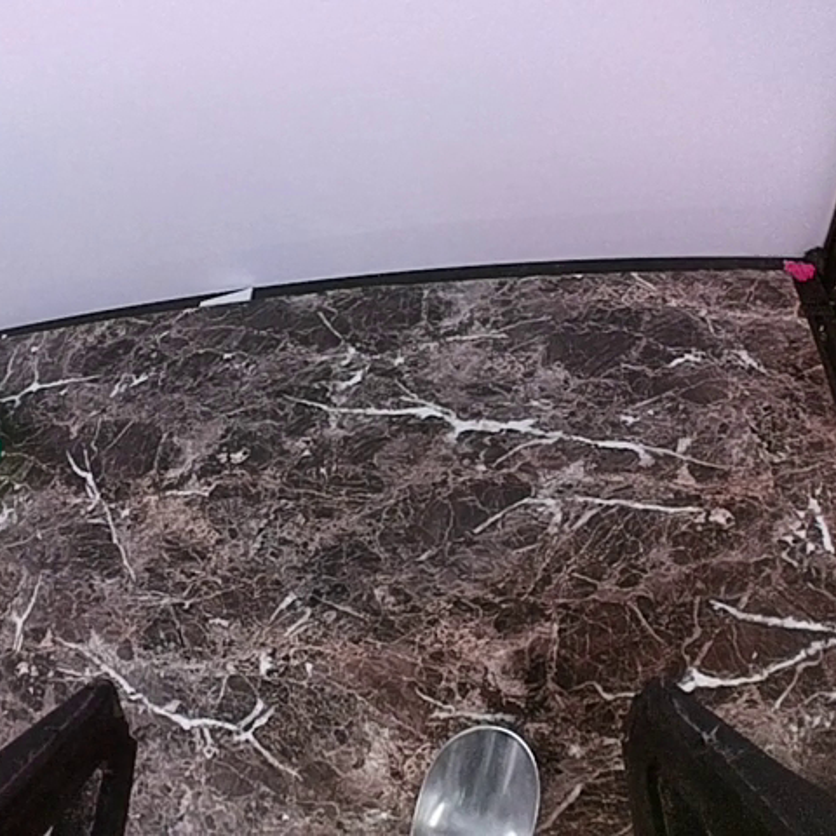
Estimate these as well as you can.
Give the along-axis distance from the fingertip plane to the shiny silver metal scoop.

0.077 m

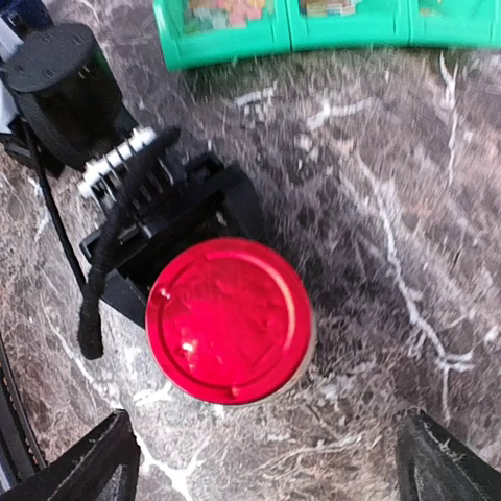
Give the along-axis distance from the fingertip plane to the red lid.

0.045 m

